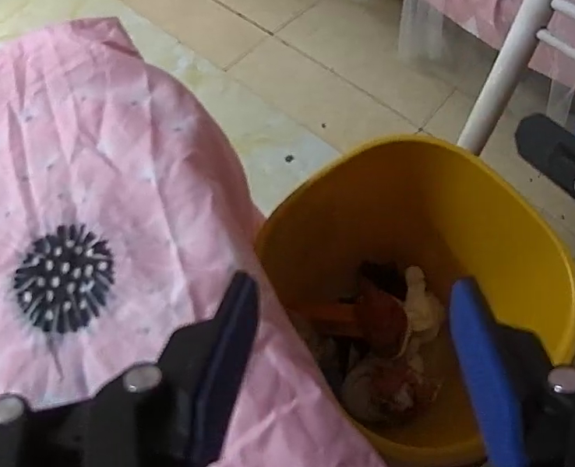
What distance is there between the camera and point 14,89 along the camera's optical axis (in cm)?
23.4

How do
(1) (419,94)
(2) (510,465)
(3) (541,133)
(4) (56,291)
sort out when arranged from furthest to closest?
(1) (419,94) > (4) (56,291) > (3) (541,133) > (2) (510,465)

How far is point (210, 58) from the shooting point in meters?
1.234

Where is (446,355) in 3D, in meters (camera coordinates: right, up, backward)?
(0.164, -0.133, -0.480)

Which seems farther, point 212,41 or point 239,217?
point 212,41

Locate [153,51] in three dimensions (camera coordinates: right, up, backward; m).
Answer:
(-0.387, 0.496, -1.246)

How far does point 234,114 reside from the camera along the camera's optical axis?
1158mm

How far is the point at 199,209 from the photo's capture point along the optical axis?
206 millimetres

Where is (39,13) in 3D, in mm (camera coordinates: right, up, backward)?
(-853, 687, -1322)

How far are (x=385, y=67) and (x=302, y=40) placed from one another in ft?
0.798

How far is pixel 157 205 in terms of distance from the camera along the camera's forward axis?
0.207 metres

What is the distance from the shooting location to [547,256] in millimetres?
330

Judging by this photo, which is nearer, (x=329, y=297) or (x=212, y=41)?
(x=329, y=297)

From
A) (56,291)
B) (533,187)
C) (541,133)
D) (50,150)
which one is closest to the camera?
(541,133)

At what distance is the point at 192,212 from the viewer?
206mm

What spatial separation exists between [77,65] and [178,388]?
0.214 m

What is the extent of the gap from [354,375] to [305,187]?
0.230m

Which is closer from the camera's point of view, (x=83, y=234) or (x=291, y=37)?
(x=83, y=234)

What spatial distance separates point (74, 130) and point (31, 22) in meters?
1.449

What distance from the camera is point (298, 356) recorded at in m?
0.190

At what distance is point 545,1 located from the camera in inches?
13.77

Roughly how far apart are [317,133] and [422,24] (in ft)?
1.263

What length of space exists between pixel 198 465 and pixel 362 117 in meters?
1.148
